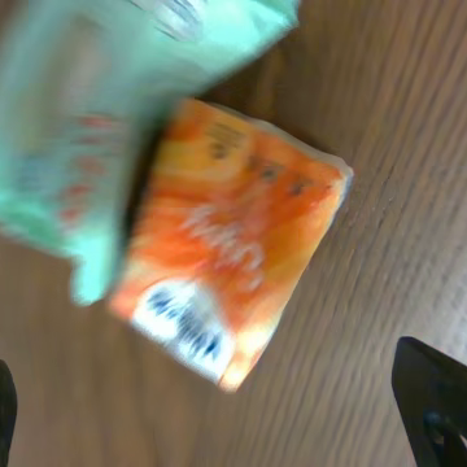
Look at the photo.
1. Which direction, left or right as seen in the image, should the orange packet at x=226, y=253 be nudged to get it closer to the mint packet at x=91, y=143?
(A) left
(B) right
A
2. Does nudging the mint packet at x=91, y=143 toward the right edge of the picture mean closing in on the orange packet at x=226, y=253 sideways?
(A) no
(B) yes
B
